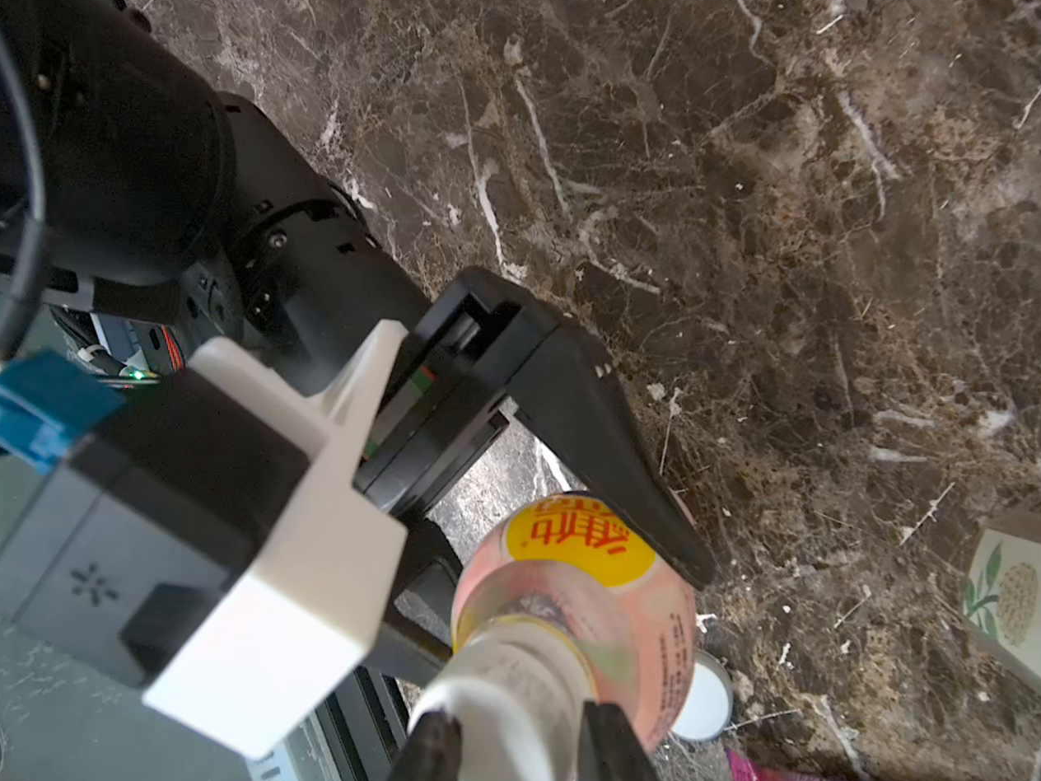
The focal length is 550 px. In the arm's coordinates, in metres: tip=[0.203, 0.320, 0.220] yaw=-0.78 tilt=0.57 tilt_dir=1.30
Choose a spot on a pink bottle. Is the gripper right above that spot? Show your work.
Pink bottle: pixel (570, 610)
Going straight down, the gripper lands at: (527, 732)
Gap right in the image ≈ -0.001 m
Gap up in the image ≈ 0.009 m
Image right, in the arm's axes = (cos(yaw), sin(yaw)) = (cos(-0.78), sin(-0.78)) = (0.711, -0.703)
Image up, in the arm's axes = (-sin(yaw), cos(yaw)) = (0.703, 0.711)
Move = gap right × image right + gap up × image up = -0.001 × (0.711, -0.703) + 0.009 × (0.703, 0.711) = (0.006, 0.007) m
New position = tip + move = (0.203, 0.320) + (0.006, 0.007) = (0.209, 0.327) m
Distance to move = √(0.006² + 0.007²) = 0.009 m
Lined up (within 0.02 m)? 0.009 < 0.02, so yes
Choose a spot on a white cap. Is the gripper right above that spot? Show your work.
White cap: pixel (707, 708)
Going straight down, the gripper lands at: (527, 732)
Gap right in the image ≈ 0.034 m
Gap up in the image ≈ -0.077 m (measured in the arm's xy plane; from this camera angle, the point appears above the landing spot)
Image right, in the arm's axes = (cos(yaw), sin(yaw)) = (cos(-0.78), sin(-0.78)) = (0.711, -0.703)
Image up, in the arm's axes = (-sin(yaw), cos(yaw)) = (0.703, 0.711)
Move = gap right × image right + gap up × image up = 0.034 × (0.711, -0.703) + (-0.077) × (0.703, 0.711) = (-0.030, -0.079) m
New position = tip + move = (0.203, 0.320) + (-0.030, -0.079) = (0.173, 0.241) m
Distance to move = √((-0.030)² + (-0.079)²) = 0.085 m
Lined up (within 0.02 m)? 0.085 ≥ 0.02, so no
